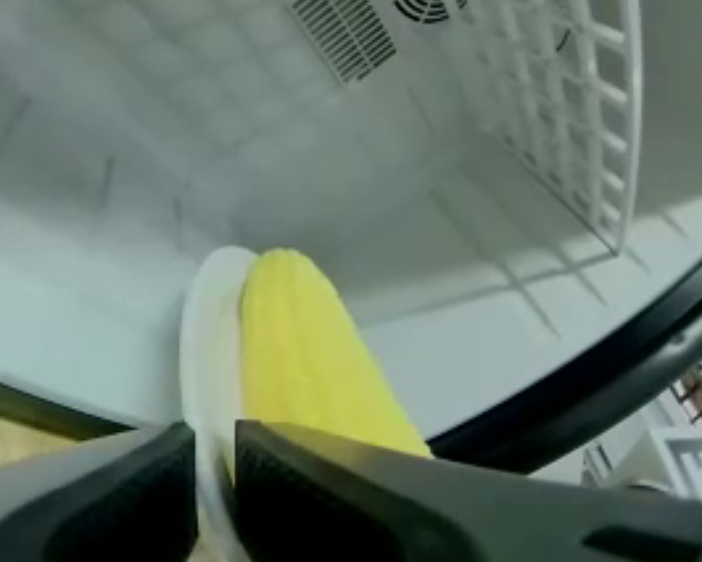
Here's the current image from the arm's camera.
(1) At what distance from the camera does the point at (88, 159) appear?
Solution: Around 7.4 in.
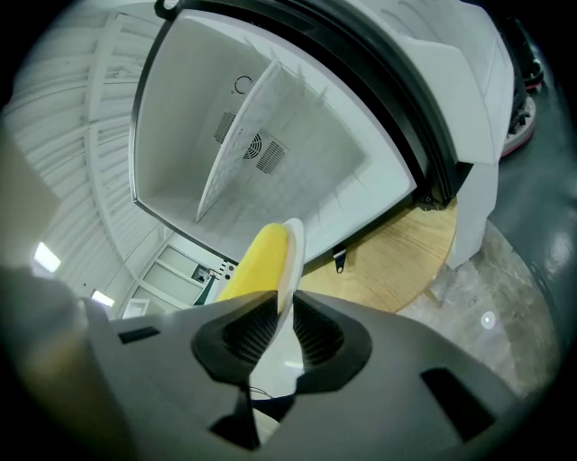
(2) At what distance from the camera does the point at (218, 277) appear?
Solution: Around 89.6 in.
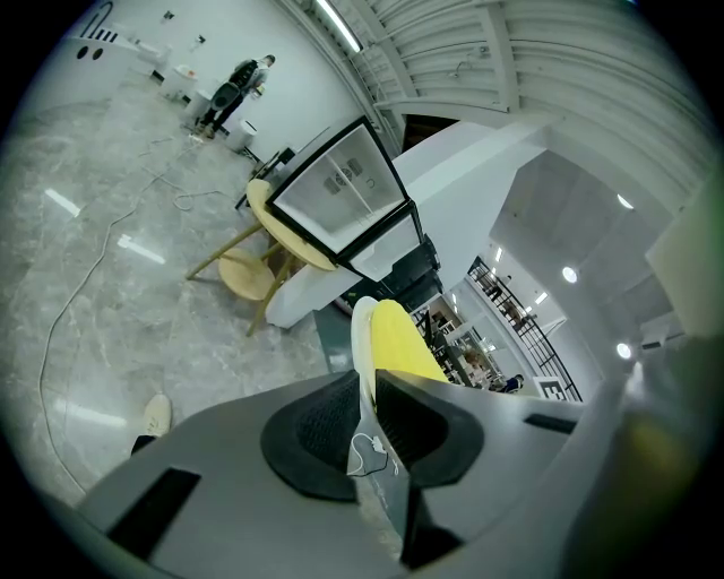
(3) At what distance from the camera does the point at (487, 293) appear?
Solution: Around 219.2 in.
